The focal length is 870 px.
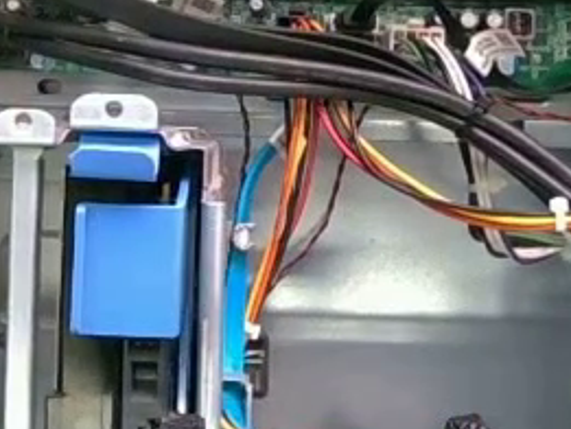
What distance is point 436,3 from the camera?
289 mm

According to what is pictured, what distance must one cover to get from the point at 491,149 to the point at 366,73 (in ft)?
0.140

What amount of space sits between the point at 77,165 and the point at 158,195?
0.065 feet

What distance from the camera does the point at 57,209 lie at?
0.327 m

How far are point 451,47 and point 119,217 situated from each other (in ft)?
0.518

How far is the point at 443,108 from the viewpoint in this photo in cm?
25.1

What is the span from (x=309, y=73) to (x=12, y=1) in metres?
0.118

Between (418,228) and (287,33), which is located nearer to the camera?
(287,33)

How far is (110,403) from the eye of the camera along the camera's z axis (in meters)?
0.182

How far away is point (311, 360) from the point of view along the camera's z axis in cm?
33.7

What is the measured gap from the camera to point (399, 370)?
339mm

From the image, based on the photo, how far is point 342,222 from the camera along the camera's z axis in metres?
0.333

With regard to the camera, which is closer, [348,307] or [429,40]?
[429,40]

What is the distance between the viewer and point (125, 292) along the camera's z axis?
0.174 m

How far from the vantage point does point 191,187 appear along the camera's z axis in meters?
0.185

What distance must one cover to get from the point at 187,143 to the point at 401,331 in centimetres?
18.0

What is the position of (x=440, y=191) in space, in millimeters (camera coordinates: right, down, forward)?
(59, -9, 334)

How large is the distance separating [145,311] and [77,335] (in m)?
0.014

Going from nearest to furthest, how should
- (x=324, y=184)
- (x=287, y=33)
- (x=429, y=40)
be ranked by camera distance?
1. (x=287, y=33)
2. (x=429, y=40)
3. (x=324, y=184)

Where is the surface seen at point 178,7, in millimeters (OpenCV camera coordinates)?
(-31, -60, 246)

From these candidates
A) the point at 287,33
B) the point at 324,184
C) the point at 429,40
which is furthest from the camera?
the point at 324,184

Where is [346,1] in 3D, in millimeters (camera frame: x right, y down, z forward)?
(22, -76, 303)
